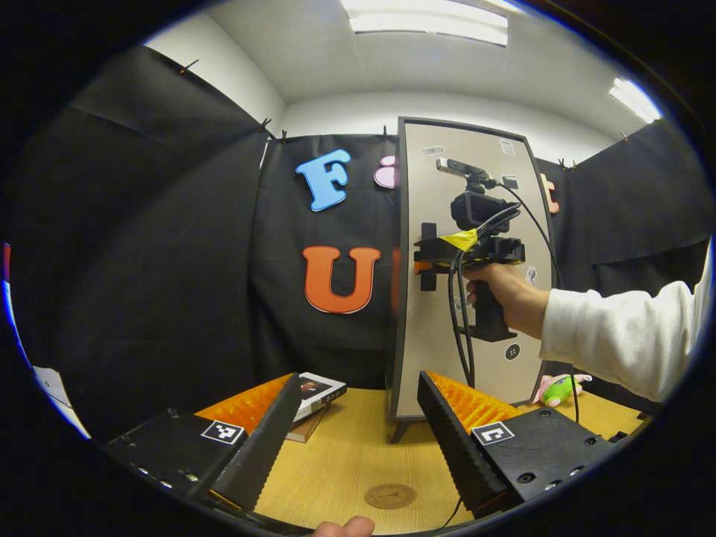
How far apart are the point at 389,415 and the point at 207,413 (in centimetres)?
49.5

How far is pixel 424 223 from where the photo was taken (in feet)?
1.495

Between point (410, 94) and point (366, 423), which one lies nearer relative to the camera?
point (366, 423)

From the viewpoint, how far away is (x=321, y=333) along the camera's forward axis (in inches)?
35.27

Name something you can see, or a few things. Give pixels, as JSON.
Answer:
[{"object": "wooden table", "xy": [339, 462]}]

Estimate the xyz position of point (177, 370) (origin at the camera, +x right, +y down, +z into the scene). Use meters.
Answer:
(-0.610, 0.382, 0.557)

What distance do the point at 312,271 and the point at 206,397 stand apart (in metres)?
0.717

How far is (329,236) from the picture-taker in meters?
0.950

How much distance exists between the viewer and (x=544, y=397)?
0.466m

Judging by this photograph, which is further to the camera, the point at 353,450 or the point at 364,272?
the point at 364,272

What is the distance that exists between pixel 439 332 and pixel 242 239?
0.824 metres

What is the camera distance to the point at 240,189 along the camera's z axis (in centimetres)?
86.7

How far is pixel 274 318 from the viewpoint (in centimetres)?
91.5

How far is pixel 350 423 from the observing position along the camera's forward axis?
22.55 inches

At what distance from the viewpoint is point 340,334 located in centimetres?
88.6

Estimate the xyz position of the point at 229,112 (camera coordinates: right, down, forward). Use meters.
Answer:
(-0.579, -0.781, 0.720)

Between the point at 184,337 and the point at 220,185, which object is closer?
the point at 184,337

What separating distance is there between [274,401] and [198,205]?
0.857 m
